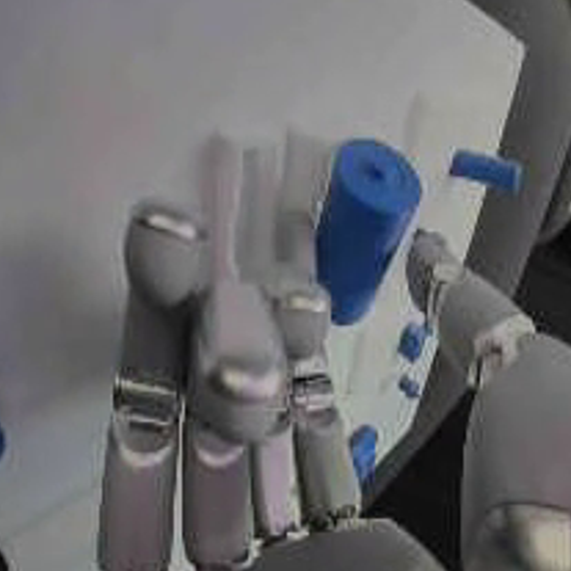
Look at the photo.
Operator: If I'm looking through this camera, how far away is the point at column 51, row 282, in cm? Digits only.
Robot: 10.5
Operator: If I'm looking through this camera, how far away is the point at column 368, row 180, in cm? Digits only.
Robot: 13.1
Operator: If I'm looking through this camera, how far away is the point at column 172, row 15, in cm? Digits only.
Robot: 9.7
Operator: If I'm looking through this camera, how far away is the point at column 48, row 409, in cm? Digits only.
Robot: 11.8
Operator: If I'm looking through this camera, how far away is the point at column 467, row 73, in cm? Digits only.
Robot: 20.2
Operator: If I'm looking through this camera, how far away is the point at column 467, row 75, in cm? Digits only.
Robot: 20.4
